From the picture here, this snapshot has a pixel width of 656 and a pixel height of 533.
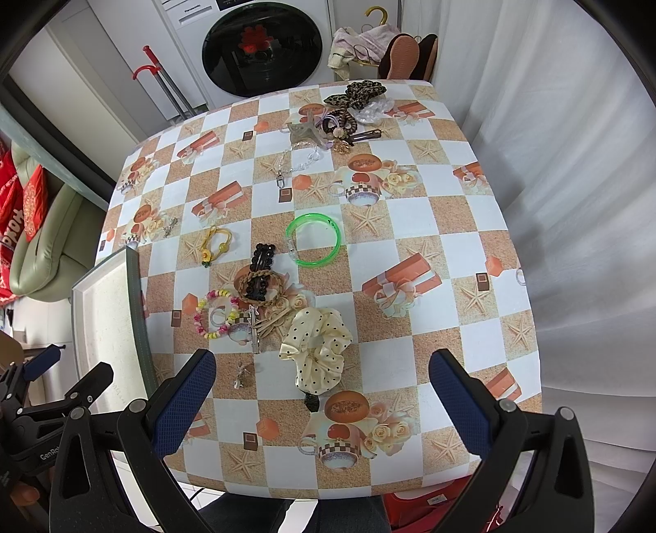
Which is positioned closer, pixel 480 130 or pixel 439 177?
pixel 439 177

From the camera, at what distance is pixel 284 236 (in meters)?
0.343

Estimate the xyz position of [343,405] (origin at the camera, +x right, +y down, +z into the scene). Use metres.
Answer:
(0.026, 0.149, 0.276)

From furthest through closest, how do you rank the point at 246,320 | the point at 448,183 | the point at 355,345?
the point at 448,183 → the point at 246,320 → the point at 355,345

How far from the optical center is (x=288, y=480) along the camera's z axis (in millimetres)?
246

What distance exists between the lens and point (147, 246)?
14.68 inches

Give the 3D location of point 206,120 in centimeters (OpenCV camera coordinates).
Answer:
(-25.8, -35.8, 44.1)

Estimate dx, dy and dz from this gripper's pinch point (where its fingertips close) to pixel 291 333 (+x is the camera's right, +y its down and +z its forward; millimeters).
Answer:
(-32, 16, 120)

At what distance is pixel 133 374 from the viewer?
307 millimetres

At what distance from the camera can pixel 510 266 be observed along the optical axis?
0.294m

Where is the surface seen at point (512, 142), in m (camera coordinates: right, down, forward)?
(0.447, -0.323, 0.398)

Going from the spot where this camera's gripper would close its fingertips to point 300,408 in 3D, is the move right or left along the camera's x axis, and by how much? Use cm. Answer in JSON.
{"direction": "left", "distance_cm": 2.7}

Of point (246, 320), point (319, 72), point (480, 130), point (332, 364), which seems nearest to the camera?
point (332, 364)

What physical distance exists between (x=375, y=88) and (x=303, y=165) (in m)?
0.209

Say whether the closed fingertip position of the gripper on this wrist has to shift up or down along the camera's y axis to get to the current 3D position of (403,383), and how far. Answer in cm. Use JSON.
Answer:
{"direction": "down", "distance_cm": 8.7}

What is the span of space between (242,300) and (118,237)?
0.346 meters

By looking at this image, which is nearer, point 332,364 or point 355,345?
point 332,364

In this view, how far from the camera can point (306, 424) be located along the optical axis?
0.894 feet

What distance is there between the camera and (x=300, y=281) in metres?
0.324

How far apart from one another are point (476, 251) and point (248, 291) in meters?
0.319

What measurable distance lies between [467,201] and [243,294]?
0.356m

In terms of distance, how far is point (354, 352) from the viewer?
292 millimetres

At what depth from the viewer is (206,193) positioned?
1.263 feet

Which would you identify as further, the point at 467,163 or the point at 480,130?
the point at 480,130

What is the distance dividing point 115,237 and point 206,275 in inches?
11.16

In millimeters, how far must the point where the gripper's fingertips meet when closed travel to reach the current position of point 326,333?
135

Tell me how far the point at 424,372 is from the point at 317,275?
182 millimetres
